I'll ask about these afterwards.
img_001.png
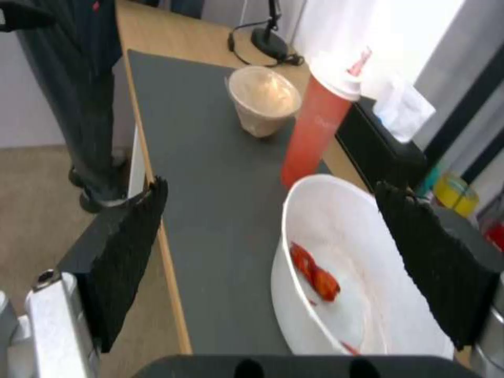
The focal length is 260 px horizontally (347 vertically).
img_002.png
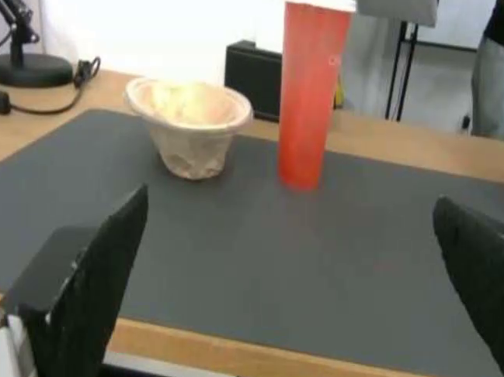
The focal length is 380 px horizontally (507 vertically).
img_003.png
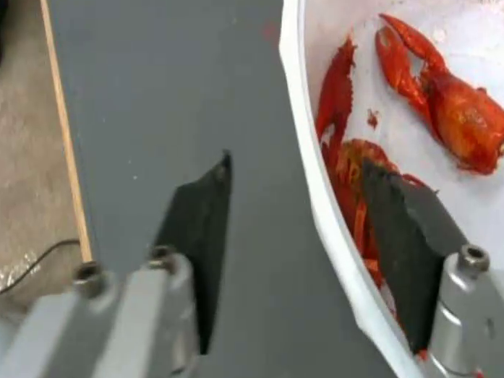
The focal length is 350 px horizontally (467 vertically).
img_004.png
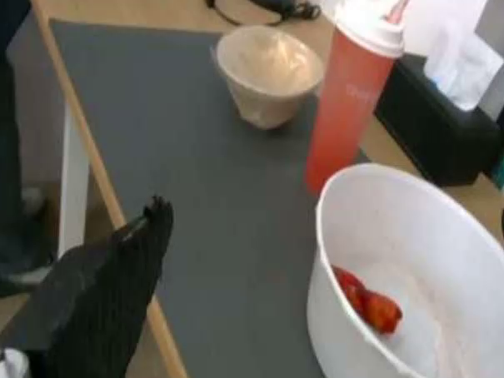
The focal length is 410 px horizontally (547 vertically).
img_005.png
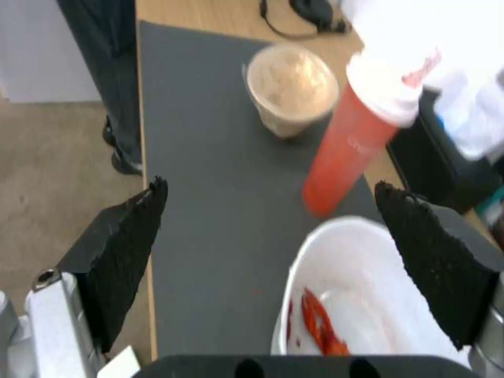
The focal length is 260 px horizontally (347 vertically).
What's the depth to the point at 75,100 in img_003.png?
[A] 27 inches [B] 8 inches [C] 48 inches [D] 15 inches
[B] 8 inches

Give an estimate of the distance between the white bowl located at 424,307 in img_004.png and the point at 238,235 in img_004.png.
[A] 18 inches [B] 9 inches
[B] 9 inches

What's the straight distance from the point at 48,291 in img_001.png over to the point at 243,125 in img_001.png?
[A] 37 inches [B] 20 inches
[B] 20 inches

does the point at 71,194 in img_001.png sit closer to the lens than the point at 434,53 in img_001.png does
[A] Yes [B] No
[B] No

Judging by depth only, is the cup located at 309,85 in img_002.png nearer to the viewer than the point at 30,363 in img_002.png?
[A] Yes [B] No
[B] No

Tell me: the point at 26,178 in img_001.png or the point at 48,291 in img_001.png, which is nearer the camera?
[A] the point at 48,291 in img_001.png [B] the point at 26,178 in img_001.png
[A] the point at 48,291 in img_001.png

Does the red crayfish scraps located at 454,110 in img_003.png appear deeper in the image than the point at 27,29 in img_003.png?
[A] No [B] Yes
[A] No

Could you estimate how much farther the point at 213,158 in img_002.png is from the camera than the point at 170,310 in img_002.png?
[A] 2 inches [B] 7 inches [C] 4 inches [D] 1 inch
[B] 7 inches

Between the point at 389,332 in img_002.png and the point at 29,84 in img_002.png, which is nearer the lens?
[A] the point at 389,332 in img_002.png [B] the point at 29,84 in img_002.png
[A] the point at 389,332 in img_002.png

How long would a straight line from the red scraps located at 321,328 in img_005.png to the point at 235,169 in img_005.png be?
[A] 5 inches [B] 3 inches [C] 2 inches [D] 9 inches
[D] 9 inches

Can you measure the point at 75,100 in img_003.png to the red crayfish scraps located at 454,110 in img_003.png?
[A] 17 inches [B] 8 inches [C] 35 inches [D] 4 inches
[B] 8 inches

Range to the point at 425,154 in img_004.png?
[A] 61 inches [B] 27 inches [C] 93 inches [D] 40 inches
[B] 27 inches

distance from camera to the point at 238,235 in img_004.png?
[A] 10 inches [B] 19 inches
[B] 19 inches

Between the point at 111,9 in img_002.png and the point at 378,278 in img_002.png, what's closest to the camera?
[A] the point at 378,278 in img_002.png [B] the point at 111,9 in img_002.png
[A] the point at 378,278 in img_002.png

